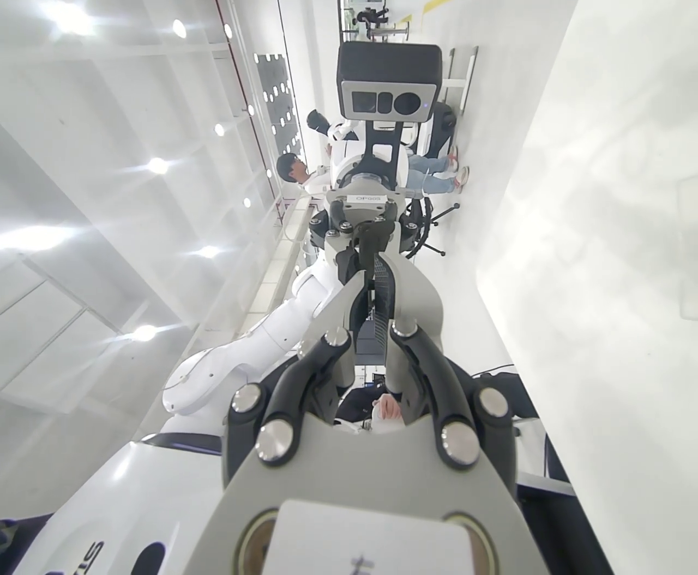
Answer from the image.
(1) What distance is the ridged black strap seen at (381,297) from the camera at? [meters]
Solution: 0.11 meters.
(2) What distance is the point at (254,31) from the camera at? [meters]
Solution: 4.55 meters.
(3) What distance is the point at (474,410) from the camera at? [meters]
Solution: 0.07 meters.
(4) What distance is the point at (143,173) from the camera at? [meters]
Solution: 3.28 meters.
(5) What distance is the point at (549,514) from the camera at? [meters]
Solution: 0.46 meters.
